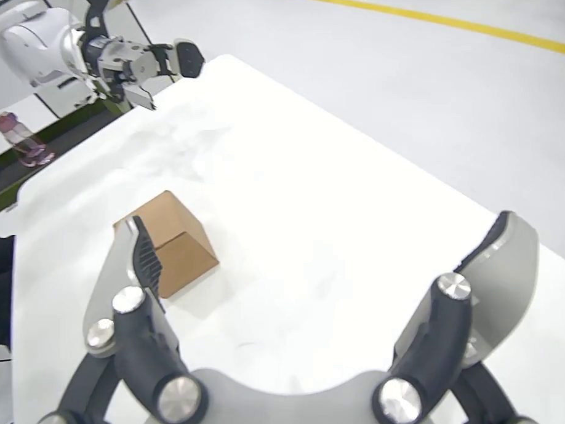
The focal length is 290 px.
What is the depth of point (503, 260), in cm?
8.2
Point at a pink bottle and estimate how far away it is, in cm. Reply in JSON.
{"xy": [32, 152], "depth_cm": 84.2}
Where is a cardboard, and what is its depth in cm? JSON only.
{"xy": [180, 240], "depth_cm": 32.2}
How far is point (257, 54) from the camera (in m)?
2.095
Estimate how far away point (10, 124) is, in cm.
80.4
